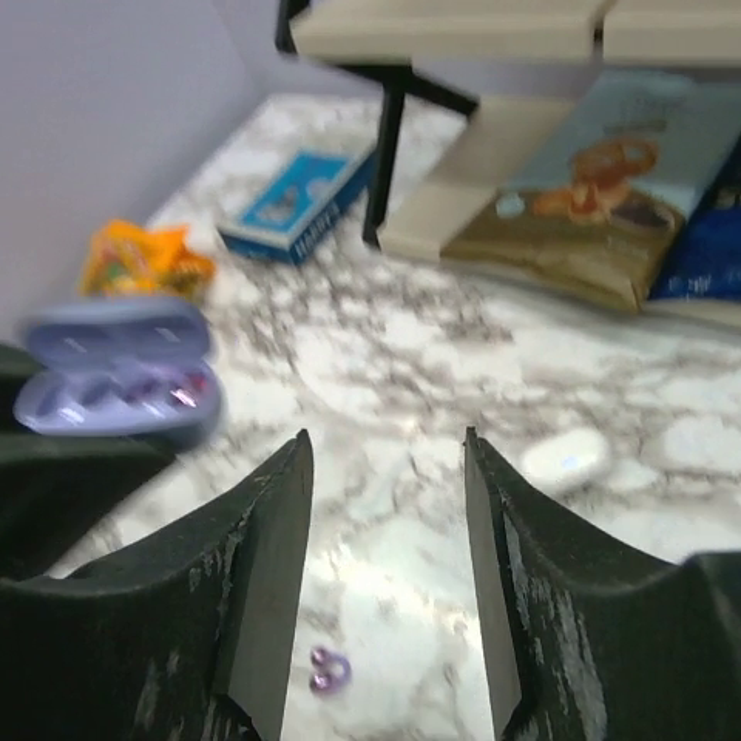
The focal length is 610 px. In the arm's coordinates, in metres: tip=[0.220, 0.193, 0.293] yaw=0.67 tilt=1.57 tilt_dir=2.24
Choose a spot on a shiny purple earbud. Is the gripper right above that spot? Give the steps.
Shiny purple earbud: at (334, 672)
Going straight down, the gripper lands at: (536, 700)
Gap right in the image ≈ -0.128 m
Gap up in the image ≈ 0.025 m
Image right, in the arm's axes = (cos(yaw), sin(yaw)) = (cos(0.67), sin(0.67)) = (0.784, 0.621)
Image up, in the arm's axes = (-sin(yaw), cos(yaw)) = (-0.621, 0.784)
Move = gap right × image right + gap up × image up = -0.128 × (0.784, 0.621) + 0.025 × (-0.621, 0.784) = (-0.116, -0.060) m
Target = tip + move = (0.220, 0.193) + (-0.116, -0.060) = (0.104, 0.133) m
Distance to move = √((-0.116)² + (-0.060)²) = 0.131 m
Lined up (within 0.02 m)? 0.131 ≥ 0.02, so no
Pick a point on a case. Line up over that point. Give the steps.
Case: at (127, 371)
Going straight down, the gripper lands at: (536, 700)
Gap right in the image ≈ -0.094 m
Gap up in the image ≈ 0.052 m
Image right, in the arm's axes = (cos(yaw), sin(yaw)) = (cos(0.67), sin(0.67)) = (0.784, 0.621)
Image up, in the arm's axes = (-sin(yaw), cos(yaw)) = (-0.621, 0.784)
Move = gap right × image right + gap up × image up = -0.094 × (0.784, 0.621) + 0.052 × (-0.621, 0.784) = (-0.106, -0.018) m
Target = tip + move = (0.220, 0.193) + (-0.106, -0.018) = (0.114, 0.175) m
Distance to move = √((-0.106)² + (-0.018)²) = 0.108 m
Already lined up (within 0.02 m)? 0.108 ≥ 0.02, so no
